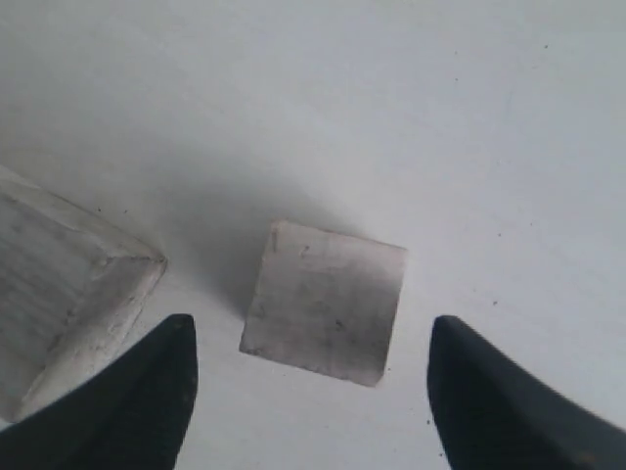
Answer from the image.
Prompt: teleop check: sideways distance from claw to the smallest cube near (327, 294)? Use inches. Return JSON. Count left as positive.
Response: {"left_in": -0.1}

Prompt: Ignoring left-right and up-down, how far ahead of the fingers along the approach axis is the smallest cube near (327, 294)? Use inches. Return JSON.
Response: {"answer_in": 0.6}

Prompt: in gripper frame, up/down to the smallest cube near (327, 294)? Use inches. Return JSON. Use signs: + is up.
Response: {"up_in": 0.3}

